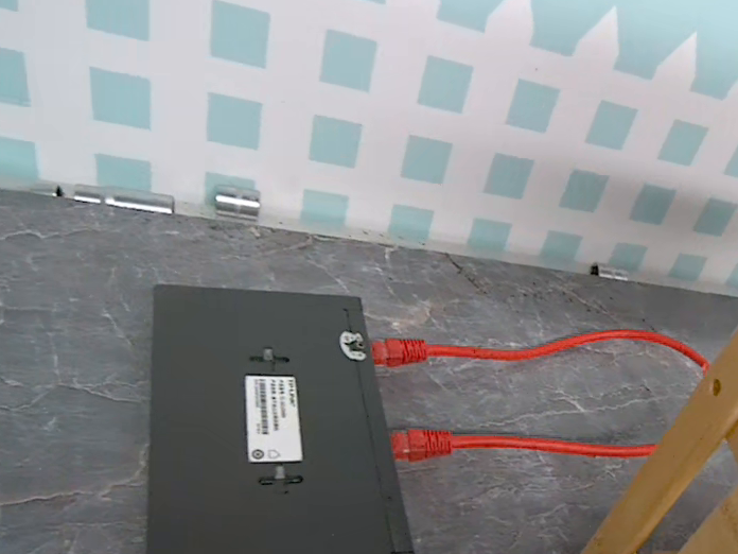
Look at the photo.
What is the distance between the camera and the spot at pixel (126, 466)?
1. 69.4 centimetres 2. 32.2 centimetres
2.
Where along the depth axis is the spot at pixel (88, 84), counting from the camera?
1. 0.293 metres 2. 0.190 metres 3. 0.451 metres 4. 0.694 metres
3.
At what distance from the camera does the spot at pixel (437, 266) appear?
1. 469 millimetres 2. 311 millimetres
1.
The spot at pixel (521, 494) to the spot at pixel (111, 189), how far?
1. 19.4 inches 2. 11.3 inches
2.
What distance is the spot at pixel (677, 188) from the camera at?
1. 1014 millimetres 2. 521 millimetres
2.
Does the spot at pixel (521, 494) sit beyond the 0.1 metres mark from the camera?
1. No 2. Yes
2.
